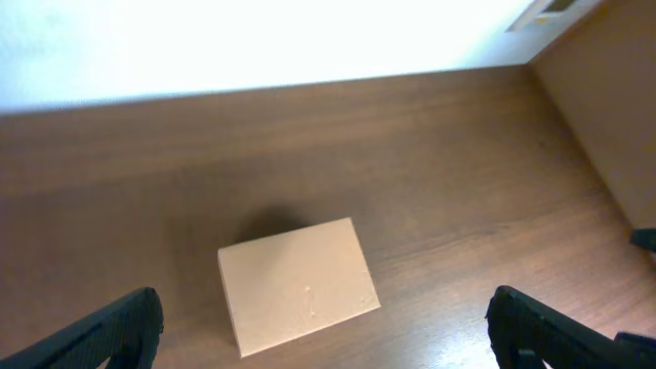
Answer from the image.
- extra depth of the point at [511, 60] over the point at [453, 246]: 28 centimeters
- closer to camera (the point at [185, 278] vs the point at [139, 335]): The point at [139, 335]
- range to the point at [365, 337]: 55 centimeters
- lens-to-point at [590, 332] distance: 7 centimeters
